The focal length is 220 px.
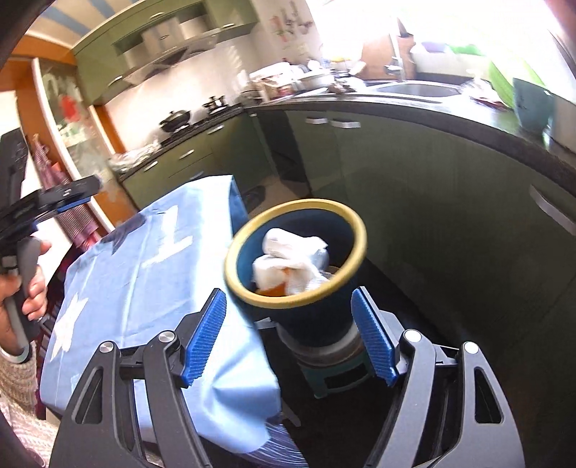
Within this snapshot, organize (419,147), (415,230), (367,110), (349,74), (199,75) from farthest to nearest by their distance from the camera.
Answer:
(199,75) > (349,74) > (415,230) > (367,110) > (419,147)

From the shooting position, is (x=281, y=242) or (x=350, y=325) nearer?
(x=281, y=242)

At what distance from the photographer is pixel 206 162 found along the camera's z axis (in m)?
1.79

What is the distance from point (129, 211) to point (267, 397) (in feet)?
6.38

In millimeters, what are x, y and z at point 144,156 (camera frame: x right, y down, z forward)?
(-1275, -731, 1621)

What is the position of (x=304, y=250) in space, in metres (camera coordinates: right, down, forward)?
(0.029, 0.019, 0.333)

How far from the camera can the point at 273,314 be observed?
302mm

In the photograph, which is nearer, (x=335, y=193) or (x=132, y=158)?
(x=335, y=193)

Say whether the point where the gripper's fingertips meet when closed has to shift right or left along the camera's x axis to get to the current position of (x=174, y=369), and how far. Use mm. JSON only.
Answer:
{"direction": "left", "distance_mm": 38}

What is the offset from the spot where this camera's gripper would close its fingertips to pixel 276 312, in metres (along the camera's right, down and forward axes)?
(-0.014, 0.066, 0.164)

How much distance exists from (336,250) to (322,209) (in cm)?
8.4

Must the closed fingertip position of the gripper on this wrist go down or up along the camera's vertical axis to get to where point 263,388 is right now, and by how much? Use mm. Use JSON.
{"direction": "down", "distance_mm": 127}

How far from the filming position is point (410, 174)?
46.5 centimetres

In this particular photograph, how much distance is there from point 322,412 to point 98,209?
1692 millimetres

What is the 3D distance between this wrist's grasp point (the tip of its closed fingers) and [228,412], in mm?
165

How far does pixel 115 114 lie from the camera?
1.56 metres

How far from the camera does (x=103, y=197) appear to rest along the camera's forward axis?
1.23m

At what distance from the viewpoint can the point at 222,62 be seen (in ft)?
5.69

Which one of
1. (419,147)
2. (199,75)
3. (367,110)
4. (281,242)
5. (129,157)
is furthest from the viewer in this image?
(199,75)

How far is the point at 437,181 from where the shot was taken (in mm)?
392

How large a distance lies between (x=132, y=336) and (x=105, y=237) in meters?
0.49

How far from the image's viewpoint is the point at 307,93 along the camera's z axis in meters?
0.93

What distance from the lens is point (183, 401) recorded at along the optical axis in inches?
1.80

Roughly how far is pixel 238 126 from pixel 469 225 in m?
1.84

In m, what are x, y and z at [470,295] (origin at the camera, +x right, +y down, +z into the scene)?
(0.478, 0.149, 0.410)

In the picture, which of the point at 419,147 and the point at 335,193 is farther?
the point at 335,193

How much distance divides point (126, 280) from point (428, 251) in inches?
29.25
